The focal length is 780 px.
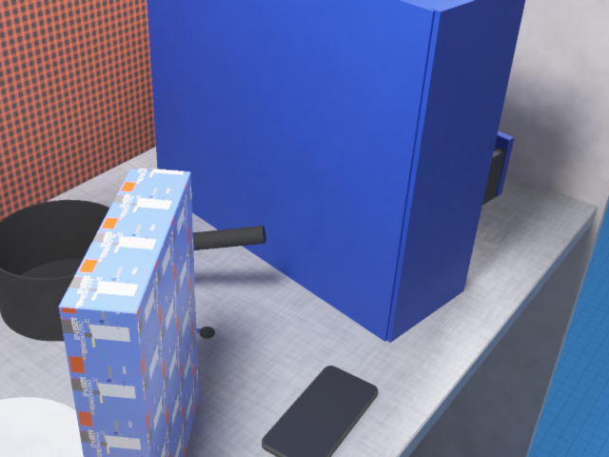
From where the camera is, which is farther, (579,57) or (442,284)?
(579,57)

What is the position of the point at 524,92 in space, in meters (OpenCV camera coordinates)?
(0.347, -0.214, 1.231)

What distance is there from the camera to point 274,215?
3.343ft

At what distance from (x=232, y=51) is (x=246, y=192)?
0.192 m

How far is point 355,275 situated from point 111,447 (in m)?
0.413

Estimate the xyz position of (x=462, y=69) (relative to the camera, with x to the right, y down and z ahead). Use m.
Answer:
(0.161, -0.162, 0.793)

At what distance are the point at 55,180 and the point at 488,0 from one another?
78.9 cm

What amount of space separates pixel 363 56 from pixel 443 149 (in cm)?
13.2

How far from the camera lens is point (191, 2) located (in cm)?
97.7

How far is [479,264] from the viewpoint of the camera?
1.095 m

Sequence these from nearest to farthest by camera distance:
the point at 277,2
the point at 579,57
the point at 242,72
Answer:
the point at 277,2
the point at 242,72
the point at 579,57

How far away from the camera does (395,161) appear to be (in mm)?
827

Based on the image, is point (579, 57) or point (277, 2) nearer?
point (277, 2)

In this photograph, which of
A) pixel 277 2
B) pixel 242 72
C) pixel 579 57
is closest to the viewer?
pixel 277 2

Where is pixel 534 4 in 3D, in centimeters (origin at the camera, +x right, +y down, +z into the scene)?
(34.2, -33.3, 116.2)

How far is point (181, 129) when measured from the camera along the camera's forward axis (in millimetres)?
1104

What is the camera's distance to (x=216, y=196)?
3.616 ft

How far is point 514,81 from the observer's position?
1.233 m

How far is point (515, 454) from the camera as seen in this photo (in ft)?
5.193

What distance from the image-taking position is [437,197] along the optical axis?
0.874 metres

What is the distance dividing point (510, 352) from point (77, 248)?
0.846 m

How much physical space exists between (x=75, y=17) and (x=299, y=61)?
0.483 metres
